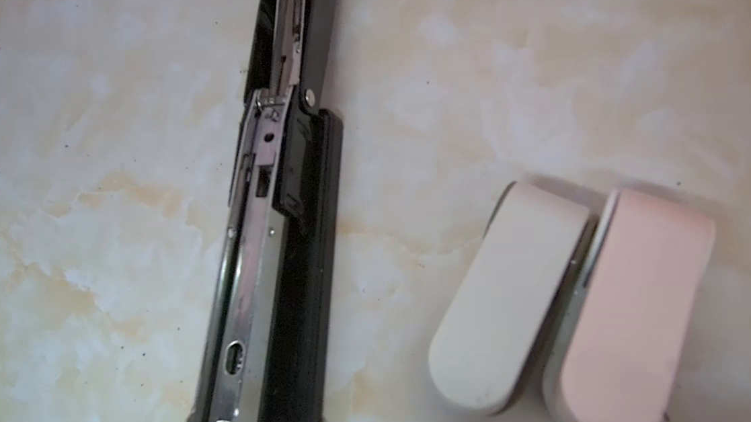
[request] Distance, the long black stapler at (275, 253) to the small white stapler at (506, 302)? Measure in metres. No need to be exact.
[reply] 0.08 metres
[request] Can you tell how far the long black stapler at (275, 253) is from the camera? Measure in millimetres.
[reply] 150 millimetres
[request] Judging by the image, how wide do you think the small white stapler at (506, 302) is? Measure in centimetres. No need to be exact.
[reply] 2 centimetres
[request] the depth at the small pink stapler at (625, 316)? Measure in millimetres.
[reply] 105 millimetres
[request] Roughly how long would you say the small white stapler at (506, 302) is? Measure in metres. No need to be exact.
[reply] 0.06 metres
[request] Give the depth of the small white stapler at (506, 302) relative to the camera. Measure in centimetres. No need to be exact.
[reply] 11 centimetres
